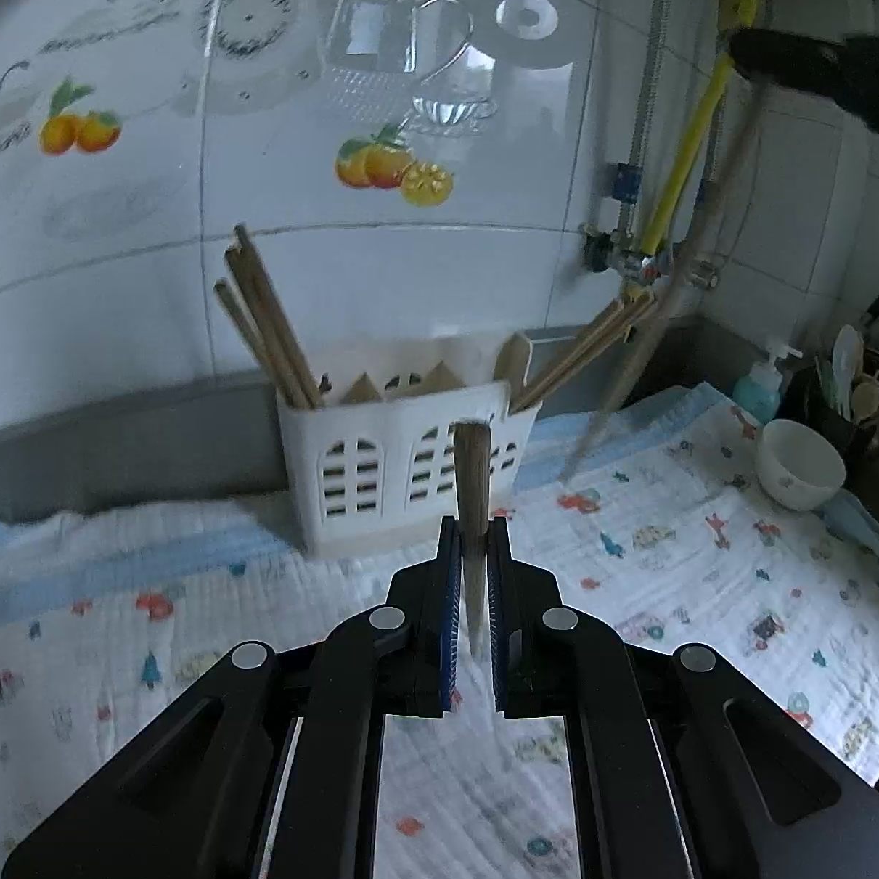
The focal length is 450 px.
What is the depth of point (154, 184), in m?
0.209
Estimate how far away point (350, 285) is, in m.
0.335
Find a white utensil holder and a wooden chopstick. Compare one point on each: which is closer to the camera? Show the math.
White utensil holder: pixel (369, 469), depth ≈ 28.2 cm
Wooden chopstick: pixel (263, 287), depth ≈ 17.6 cm
Compare the depths: 17.6 < 28.2
Closer: wooden chopstick
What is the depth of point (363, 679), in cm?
6.1
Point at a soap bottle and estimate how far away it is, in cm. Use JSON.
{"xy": [755, 391], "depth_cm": 50.0}
